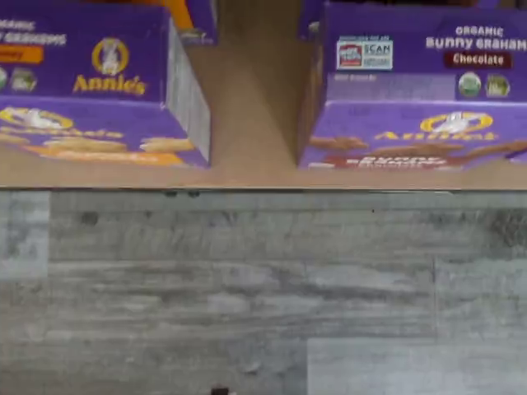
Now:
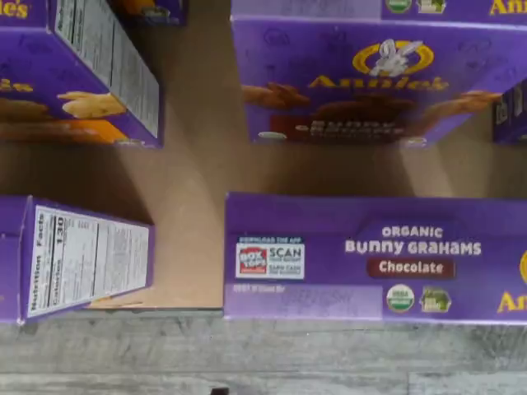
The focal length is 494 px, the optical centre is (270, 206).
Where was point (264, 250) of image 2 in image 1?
[360, 46]
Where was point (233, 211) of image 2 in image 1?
[333, 16]
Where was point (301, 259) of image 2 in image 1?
[390, 53]
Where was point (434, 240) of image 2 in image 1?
[496, 38]
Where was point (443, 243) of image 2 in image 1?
[503, 40]
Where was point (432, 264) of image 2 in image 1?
[495, 57]
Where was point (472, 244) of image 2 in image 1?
[525, 41]
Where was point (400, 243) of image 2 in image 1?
[470, 40]
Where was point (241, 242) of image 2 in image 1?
[341, 40]
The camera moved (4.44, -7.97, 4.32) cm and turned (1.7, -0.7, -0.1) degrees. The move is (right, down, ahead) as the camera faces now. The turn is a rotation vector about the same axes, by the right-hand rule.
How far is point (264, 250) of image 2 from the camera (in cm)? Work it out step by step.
In image 1: (360, 46)
Lens distortion: small
Corrected for the turn = (360, 46) rotated by (-1.7, 0.7, 0.1) degrees = (366, 62)
Disparity in y = 62 - 250 = -188 px
Pixels from centre = 62 - 206 = -144 px
Depth = (focal length * move down - pixels from centre * move ahead) / disparity = (494 * (-7.97) - (-144) * 4.32) / (-188) = (-3937.18 - (-622.08)) / (-188) = -3315.1 / (-188) = 17.6 cm
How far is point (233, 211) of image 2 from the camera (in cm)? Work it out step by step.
In image 1: (333, 16)
Lens distortion: small
Corrected for the turn = (333, 16) rotated by (-1.7, 0.7, 0.1) degrees = (339, 32)
Disparity in y = 32 - 211 = -179 px
Pixels from centre = 32 - 206 = -174 px
Depth = (focal length * move down - pixels from centre * move ahead) / disparity = (494 * (-7.97) - (-174) * 4.32) / (-179) = (-3937.18 - (-751.68)) / (-179) = -3185.5 / (-179) = 17.8 cm
